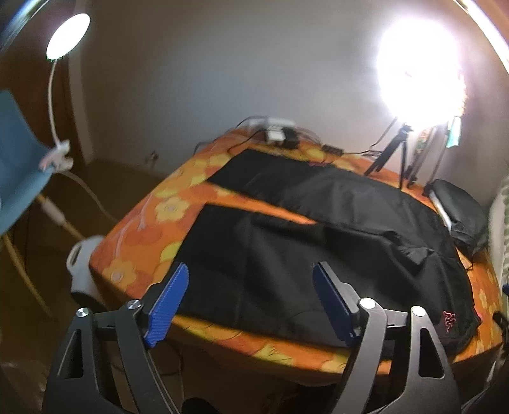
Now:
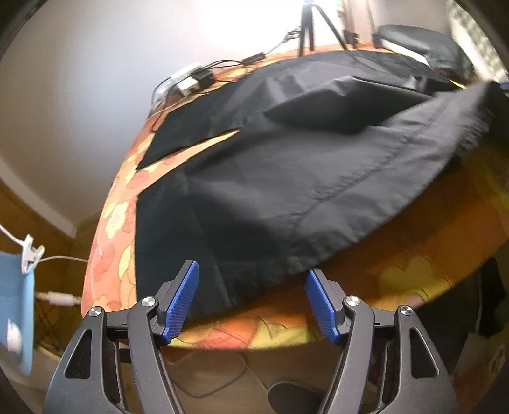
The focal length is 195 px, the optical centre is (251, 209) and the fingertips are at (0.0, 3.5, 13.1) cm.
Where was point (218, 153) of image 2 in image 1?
[281, 228]
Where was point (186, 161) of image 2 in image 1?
[255, 213]
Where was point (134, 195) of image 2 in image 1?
[198, 202]
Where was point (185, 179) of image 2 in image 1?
[249, 227]
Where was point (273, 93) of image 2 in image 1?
[334, 202]
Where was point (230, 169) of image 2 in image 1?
[281, 246]
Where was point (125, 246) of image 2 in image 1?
[175, 239]
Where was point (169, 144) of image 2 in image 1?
[244, 183]
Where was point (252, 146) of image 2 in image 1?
[303, 241]
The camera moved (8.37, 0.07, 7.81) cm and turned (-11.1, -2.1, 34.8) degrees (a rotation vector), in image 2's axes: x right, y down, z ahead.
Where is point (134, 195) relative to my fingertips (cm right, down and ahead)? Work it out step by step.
In image 1: (198, 202)
Lens distortion: too large to triangulate
Depth ≈ 25.0 cm
Right of the camera ≈ -17.1 cm
Down from the camera ≈ -2.0 cm
From the fingertips = (right, down, depth) - fingertips = (-17.1, -2.0, 25.0) - (0.0, 3.5, 13.1) = (-17.1, -5.5, 11.9) cm
Is that point where the fingertips would close? no
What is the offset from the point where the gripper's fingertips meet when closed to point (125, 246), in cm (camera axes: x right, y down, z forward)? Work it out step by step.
In image 1: (175, 239)
Lens distortion: too large to triangulate
Depth ≈ 19.8 cm
Right of the camera ≈ -15.2 cm
Down from the camera ≈ 4.5 cm
From the fingertips = (right, down, depth) - fingertips = (-15.2, 4.5, 19.8) - (0.0, 3.5, 13.1) = (-15.2, 1.0, 6.7) cm
Is that point where the fingertips would close? no
